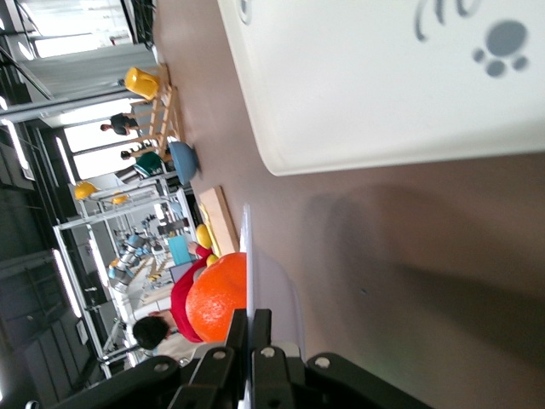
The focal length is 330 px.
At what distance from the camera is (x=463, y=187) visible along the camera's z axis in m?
0.158

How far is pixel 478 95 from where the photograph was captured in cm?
13.5

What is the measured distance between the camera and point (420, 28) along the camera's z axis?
0.492 ft

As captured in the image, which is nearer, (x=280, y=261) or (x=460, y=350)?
(x=460, y=350)

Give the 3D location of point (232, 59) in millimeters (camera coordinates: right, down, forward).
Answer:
(-54, -186, 417)

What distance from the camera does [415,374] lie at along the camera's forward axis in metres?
0.241

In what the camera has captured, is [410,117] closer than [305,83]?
Yes

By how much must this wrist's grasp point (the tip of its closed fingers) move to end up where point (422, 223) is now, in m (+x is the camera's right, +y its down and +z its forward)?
(0.097, -0.049, 0.027)

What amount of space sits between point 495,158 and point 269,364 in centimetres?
12.4

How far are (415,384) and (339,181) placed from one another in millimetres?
164

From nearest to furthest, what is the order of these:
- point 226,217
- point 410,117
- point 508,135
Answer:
point 508,135, point 410,117, point 226,217

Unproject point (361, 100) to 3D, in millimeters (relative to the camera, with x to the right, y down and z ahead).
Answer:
(53, -65, 202)

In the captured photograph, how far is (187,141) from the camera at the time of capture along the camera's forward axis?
3.326 ft

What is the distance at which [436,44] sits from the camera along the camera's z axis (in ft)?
0.475

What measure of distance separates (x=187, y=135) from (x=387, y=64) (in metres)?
0.870

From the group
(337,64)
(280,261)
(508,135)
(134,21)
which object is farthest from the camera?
(134,21)

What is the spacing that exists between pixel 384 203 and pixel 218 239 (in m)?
0.758

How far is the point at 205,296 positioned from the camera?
0.207 m

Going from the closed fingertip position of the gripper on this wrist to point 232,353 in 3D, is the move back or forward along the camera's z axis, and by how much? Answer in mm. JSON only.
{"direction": "back", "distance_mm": 46}

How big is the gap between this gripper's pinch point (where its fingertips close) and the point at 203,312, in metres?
0.052

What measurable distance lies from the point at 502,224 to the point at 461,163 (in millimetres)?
33

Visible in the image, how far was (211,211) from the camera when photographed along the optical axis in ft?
2.910

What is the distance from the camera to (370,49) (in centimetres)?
18.3

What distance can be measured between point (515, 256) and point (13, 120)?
4.730 ft

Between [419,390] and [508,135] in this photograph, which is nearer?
[508,135]

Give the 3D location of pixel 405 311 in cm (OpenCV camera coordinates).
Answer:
(9.2, 7.4, 23.0)

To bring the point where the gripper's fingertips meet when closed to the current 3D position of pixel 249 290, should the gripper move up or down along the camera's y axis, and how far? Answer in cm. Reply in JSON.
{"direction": "up", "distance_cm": 1.8}
